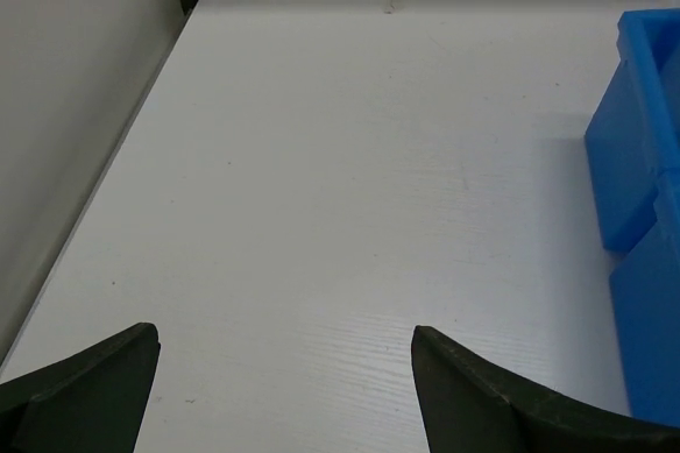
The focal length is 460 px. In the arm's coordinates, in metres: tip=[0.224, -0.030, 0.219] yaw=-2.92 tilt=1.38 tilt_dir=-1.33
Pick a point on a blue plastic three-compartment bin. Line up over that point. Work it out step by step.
Blue plastic three-compartment bin: at (631, 142)
Going straight down, the gripper lands at: (323, 444)
Error right in the picture ≈ 0.233 m
Error up in the picture ≈ 0.194 m
Picture right, in the arm's axes = (cos(yaw), sin(yaw)) = (cos(-2.92), sin(-2.92)) = (-0.976, -0.220)
Picture up, in the arm's axes = (-sin(yaw), cos(yaw)) = (0.220, -0.976)
Move = error right × picture right + error up × picture up = 0.233 × (-0.976, -0.220) + 0.194 × (0.220, -0.976) = (-0.185, -0.241) m
New position = tip + move = (0.224, -0.030) + (-0.185, -0.241) = (0.039, -0.271) m
Length of the move = √((-0.185)² + (-0.241)²) = 0.304 m
Lined up to begin with (within 0.02 m)? 0.304 ≥ 0.02, so no
